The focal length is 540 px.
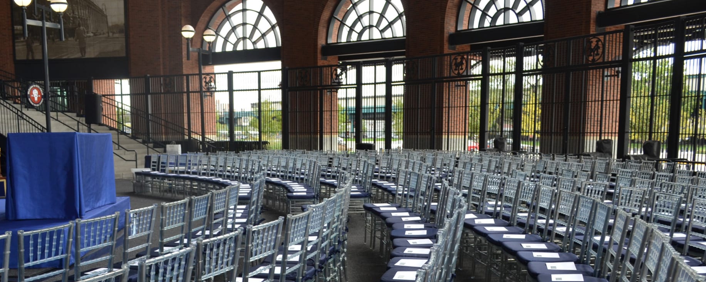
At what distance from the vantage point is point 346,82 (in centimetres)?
2022

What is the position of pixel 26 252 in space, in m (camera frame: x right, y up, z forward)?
(-3.37, -1.16, 5.49)

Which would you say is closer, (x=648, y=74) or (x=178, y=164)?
(x=178, y=164)

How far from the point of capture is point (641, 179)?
7.24 meters

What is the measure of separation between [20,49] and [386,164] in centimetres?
2008

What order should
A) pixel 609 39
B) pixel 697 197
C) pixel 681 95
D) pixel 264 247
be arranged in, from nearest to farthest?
1. pixel 264 247
2. pixel 697 197
3. pixel 681 95
4. pixel 609 39

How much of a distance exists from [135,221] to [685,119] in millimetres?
13421

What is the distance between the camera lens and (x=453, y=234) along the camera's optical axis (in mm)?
4126

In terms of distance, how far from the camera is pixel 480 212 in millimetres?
6888

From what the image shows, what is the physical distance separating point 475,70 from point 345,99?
522cm

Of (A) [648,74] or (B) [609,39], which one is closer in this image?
(B) [609,39]

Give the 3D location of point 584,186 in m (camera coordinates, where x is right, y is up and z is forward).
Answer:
(2.69, -0.53, 6.36)

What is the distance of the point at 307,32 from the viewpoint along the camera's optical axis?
22.1 m

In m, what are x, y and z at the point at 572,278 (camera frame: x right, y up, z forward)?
(1.59, -1.00, 3.96)

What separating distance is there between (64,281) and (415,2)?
17981 mm

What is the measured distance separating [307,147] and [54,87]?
11.1 metres

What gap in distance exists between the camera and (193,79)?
23.8 m

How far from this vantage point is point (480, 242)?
6.62m

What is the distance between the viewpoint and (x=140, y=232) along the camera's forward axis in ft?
14.0

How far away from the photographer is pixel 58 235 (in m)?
4.92

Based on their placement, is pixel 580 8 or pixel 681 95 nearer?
pixel 681 95

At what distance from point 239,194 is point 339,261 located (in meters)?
3.57

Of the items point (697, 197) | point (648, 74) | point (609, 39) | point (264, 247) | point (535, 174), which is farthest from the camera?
point (648, 74)
